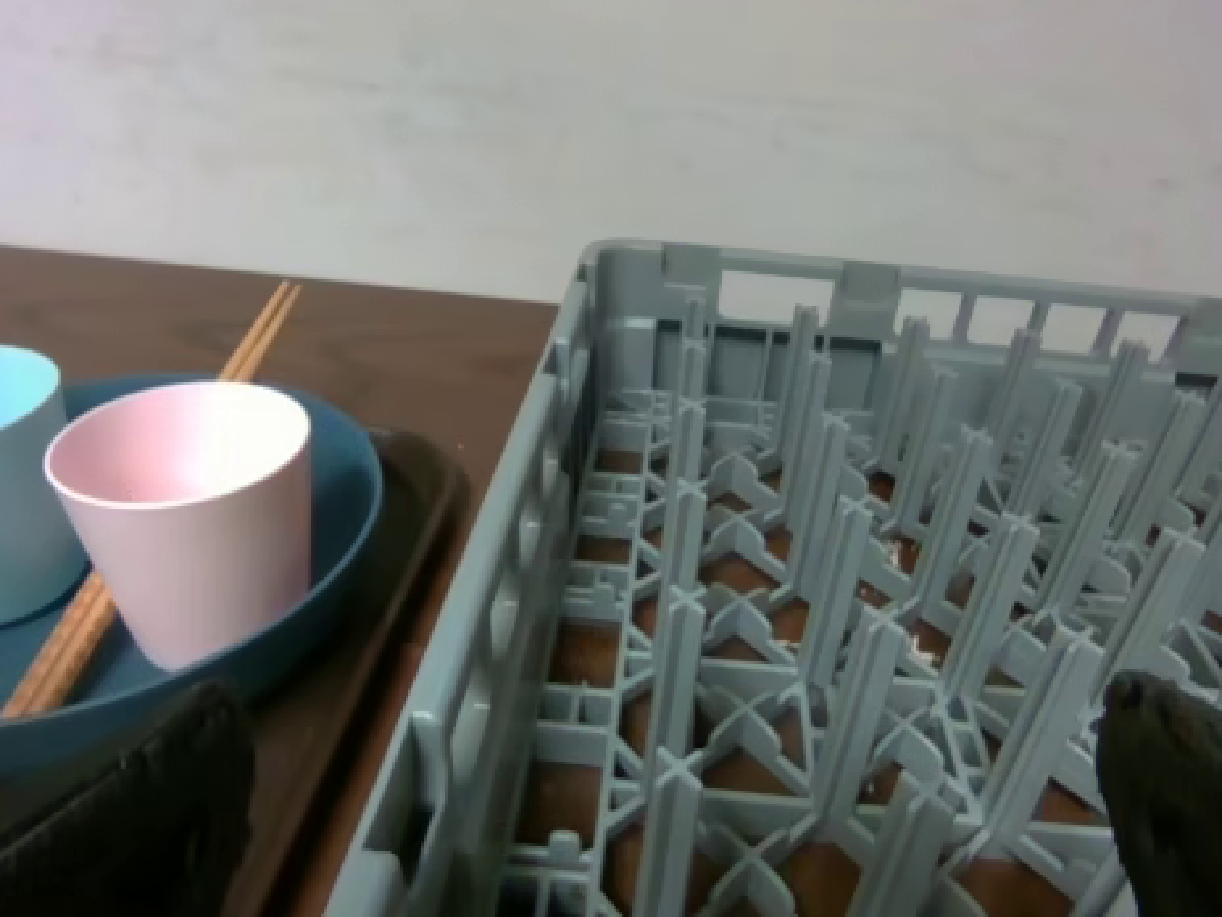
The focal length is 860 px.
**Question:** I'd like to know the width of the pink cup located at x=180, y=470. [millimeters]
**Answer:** Something like 72 millimeters.

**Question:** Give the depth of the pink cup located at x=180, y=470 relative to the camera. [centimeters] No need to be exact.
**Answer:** Looks like 31 centimeters.

